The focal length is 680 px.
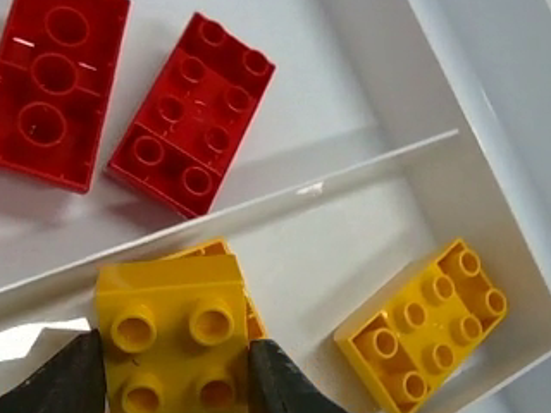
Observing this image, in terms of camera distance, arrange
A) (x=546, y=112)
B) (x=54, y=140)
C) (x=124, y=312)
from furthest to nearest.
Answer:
(x=546, y=112), (x=54, y=140), (x=124, y=312)

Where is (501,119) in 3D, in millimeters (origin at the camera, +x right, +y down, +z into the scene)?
(97, -37, 306)

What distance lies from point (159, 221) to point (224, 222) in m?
0.03

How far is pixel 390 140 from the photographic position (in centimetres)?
26.4

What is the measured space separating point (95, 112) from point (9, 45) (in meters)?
0.03

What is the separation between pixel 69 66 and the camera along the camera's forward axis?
0.603ft

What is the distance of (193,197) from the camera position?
0.615ft

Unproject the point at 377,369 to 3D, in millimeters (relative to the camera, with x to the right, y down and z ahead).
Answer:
(31, 50, 206)

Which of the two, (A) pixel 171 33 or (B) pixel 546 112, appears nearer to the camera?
(A) pixel 171 33

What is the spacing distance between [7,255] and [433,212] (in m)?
0.15

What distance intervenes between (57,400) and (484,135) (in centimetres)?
24.3

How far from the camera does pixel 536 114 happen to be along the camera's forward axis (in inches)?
11.59

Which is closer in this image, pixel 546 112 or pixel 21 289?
pixel 21 289

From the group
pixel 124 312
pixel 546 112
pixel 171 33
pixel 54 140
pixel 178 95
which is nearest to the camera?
pixel 124 312

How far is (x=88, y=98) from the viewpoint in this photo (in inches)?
7.27

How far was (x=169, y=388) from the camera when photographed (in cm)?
14.3

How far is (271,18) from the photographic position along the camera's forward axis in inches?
10.11

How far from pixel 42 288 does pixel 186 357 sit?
0.04 metres

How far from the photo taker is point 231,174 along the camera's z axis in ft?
0.74

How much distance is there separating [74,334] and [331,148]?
0.381 feet

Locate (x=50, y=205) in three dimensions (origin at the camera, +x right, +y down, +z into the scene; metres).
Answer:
(-0.065, 0.000, 0.190)

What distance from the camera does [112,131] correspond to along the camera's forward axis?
0.21 metres

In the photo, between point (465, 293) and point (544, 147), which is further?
point (544, 147)
